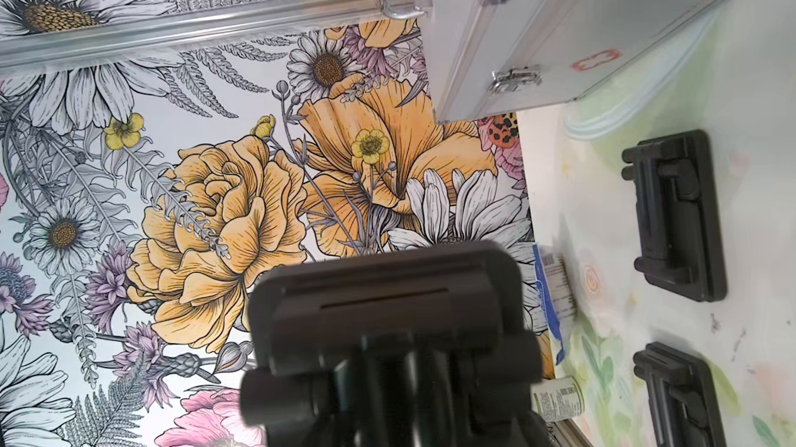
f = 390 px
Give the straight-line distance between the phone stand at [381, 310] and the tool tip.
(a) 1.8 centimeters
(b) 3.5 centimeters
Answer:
(b)
